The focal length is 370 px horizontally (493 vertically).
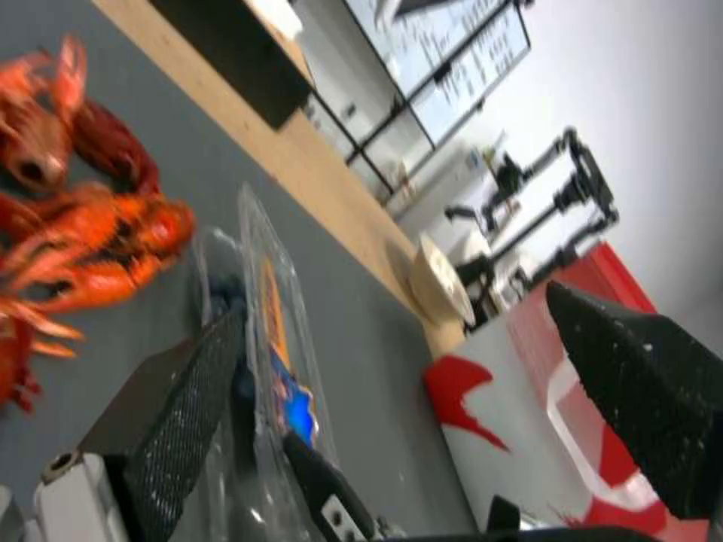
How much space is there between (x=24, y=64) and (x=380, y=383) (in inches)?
15.12

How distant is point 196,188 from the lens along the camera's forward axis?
1.108 feet

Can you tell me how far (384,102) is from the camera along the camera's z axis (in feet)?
10.158

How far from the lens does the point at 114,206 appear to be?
0.685ft

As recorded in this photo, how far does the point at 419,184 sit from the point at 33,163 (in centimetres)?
349.3

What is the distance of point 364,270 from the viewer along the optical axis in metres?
0.585

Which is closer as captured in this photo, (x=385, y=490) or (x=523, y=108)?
(x=385, y=490)

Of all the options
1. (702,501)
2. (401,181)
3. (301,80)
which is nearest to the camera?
(702,501)

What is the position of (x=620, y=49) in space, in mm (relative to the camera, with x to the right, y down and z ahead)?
(1918, -1245, 2684)

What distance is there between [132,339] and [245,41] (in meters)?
0.350

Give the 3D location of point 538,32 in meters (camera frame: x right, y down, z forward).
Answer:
(1.278, -1.300, 2.613)

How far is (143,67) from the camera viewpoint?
357 mm

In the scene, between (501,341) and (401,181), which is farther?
(401,181)

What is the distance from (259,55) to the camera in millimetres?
478

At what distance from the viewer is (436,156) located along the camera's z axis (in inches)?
133.92

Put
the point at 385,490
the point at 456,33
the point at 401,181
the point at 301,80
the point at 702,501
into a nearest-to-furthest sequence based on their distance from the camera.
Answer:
the point at 702,501
the point at 385,490
the point at 301,80
the point at 456,33
the point at 401,181

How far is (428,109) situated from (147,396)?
10.370 ft

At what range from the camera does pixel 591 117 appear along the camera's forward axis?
2.945 m

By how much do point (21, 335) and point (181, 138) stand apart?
0.225m

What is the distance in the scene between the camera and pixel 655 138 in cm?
305.7

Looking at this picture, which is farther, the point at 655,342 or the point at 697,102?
the point at 697,102

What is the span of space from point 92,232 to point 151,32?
0.922 feet

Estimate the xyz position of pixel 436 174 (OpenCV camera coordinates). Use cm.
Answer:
(72.5, -71.8, 350.8)
